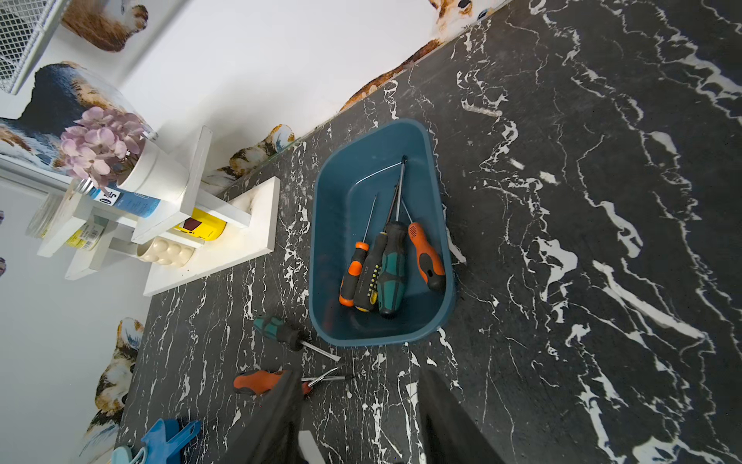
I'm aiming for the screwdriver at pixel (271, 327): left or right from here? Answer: left
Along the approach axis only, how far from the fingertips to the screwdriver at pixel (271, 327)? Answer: about 0.217 m
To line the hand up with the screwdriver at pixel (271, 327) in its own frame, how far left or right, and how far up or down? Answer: left 0.130 m, then down 0.192 m
